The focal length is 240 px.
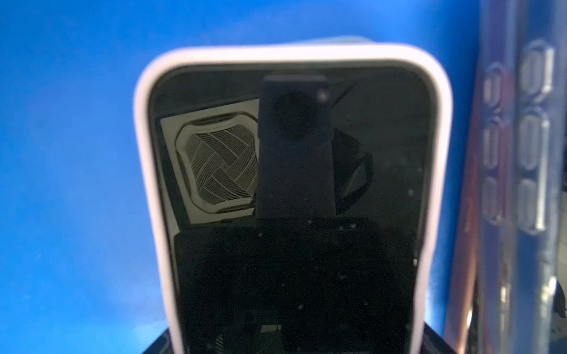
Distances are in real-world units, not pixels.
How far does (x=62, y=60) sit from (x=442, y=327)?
167 mm

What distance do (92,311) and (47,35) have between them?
3.67 inches

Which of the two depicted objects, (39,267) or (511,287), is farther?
(39,267)

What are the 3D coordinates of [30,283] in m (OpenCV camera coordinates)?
(-0.098, 0.039, 0.094)

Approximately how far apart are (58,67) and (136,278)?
0.072 m

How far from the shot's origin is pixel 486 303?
8.0 cm

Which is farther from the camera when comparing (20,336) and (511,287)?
(20,336)

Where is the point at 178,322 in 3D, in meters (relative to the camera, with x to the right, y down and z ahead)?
(-0.028, 0.036, 0.064)

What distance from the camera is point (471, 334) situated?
0.087 m

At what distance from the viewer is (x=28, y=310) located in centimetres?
9.7

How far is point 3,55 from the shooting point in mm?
75

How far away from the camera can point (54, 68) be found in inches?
3.00

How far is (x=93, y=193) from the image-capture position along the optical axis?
3.37 inches

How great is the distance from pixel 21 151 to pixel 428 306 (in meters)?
0.160

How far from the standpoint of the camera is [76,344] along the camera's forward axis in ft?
0.329

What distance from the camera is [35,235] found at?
0.089 meters

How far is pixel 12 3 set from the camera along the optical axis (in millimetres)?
73

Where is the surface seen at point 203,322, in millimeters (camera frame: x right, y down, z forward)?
(-22, 37, 65)

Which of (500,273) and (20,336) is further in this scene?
(20,336)

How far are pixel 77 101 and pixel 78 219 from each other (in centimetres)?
3.9

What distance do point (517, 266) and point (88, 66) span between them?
0.141 m
